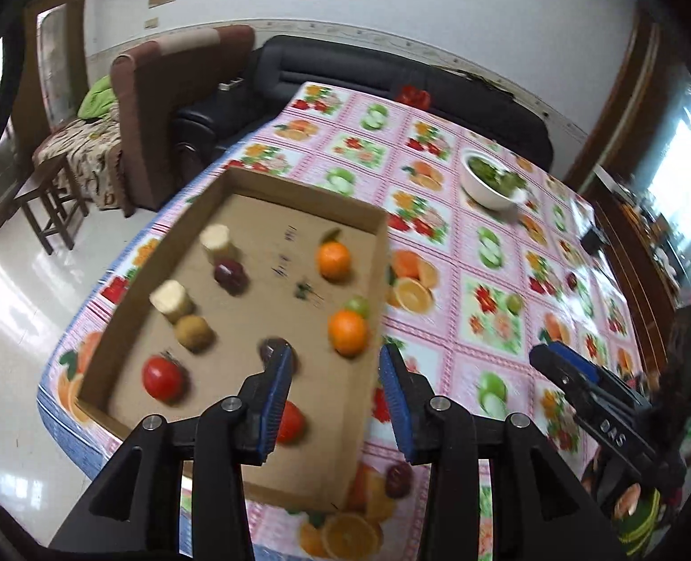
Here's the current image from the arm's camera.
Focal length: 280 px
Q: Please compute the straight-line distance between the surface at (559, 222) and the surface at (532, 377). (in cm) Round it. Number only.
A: 46
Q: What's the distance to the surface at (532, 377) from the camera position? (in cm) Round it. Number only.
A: 26
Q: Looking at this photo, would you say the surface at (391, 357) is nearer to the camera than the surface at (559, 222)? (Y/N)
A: Y
